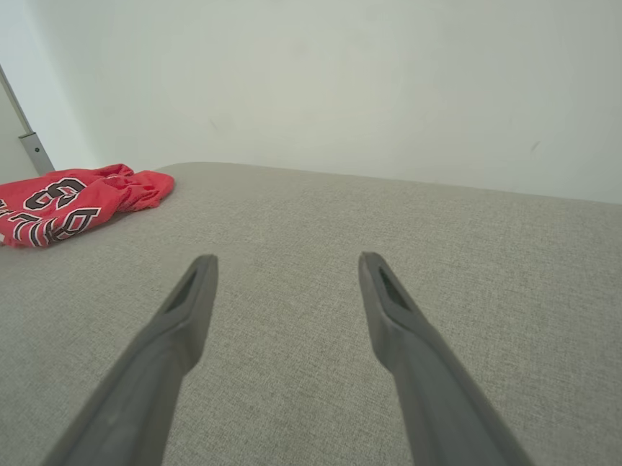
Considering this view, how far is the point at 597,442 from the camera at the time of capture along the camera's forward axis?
0.144m

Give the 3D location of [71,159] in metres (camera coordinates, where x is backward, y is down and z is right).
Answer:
(-1.041, -0.222, -0.718)

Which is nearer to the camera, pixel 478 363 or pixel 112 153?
pixel 478 363

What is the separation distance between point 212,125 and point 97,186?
1.261 ft

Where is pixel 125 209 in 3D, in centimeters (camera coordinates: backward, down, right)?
(-41.6, -2.8, -22.1)

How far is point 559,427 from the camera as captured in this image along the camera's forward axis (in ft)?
0.496

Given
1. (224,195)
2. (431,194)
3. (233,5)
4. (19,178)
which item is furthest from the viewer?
(19,178)

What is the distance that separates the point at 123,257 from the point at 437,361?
0.334m

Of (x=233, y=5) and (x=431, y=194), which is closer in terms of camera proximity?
(x=431, y=194)

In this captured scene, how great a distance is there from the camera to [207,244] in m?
0.324

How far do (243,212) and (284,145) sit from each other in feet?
1.111

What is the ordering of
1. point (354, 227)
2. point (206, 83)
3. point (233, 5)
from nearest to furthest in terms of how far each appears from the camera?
point (354, 227), point (233, 5), point (206, 83)

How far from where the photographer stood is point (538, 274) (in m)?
0.234

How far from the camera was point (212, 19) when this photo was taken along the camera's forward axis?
637mm

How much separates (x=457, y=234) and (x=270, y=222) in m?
0.167

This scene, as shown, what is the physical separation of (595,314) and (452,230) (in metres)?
0.116

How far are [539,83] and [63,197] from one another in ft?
1.949

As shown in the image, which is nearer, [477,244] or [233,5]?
[477,244]

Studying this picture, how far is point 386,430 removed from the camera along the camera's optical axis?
162 millimetres

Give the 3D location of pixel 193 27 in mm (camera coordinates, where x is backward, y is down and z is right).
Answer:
(-664, -383, -217)

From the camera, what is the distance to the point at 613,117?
0.419 m

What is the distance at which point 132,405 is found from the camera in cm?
6.1

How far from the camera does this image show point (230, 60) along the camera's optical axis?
0.656 metres
